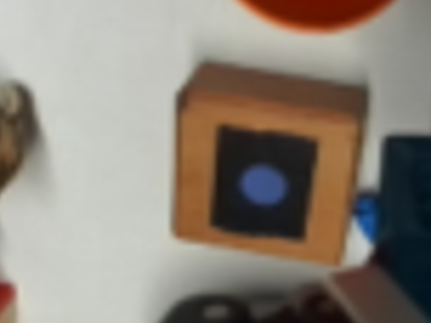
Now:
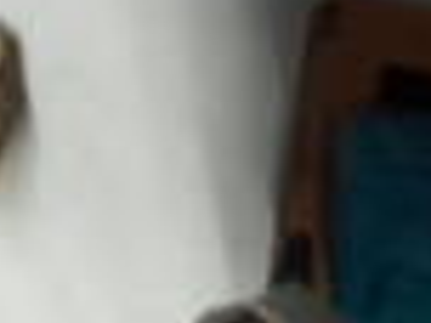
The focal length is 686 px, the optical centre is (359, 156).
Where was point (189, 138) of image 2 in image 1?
[132, 146]
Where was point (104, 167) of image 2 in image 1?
[85, 161]
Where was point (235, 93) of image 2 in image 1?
[156, 121]
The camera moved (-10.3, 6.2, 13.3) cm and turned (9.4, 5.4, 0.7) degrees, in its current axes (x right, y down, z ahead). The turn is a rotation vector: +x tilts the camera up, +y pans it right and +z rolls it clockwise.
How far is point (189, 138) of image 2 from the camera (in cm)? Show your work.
Same point in image 1: (132, 146)
Lens distortion: small
Corrected for the turn = (132, 146) rotated by (-9.4, -5.4, -0.7) degrees = (55, 264)
Parallax in x = 55 − 189 = -134 px
Pixels from centre = 55 − 359 = -304 px
Depth = (focal length × move right − pixels from centre × move ahead) ÷ parallax = (686 × (-10.3) − (-304) × 13.3) ÷ (-134) = (-7065.8 − (-4043.2)) ÷ (-134) = -3022.6 ÷ (-134) = 22.6 cm
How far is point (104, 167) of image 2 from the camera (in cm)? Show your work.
Same point in image 1: (85, 161)
Lens distortion: small
Corrected for the turn = (85, 161) rotated by (-9.4, -5.4, -0.7) degrees = (2, 282)
Parallax in y = 282 − 167 = 115 px
Pixels from centre = 282 − 156 = 126 px
Depth = (focal length × move down − pixels from centre × move ahead) ÷ parallax = (686 × 6.2 − 126 × 13.3) ÷ 115 = (4253.2 − 1675.8) ÷ 115 = 2577.4 ÷ 115 = 22.4 cm
